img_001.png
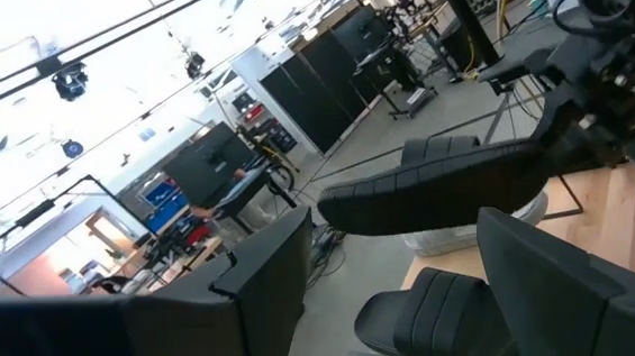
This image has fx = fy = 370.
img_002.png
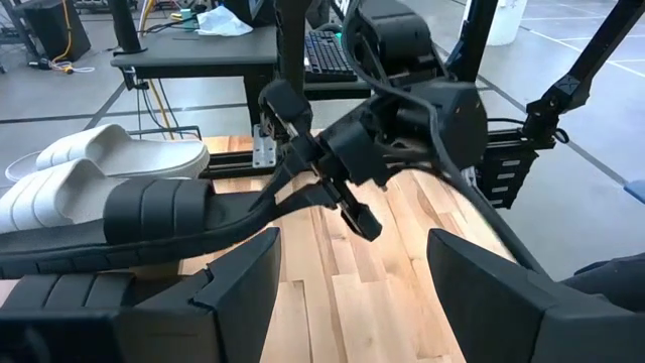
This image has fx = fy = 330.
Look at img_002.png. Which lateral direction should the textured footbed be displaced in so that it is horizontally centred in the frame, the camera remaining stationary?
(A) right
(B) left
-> (A)
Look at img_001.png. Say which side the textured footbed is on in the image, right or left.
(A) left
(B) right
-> (B)
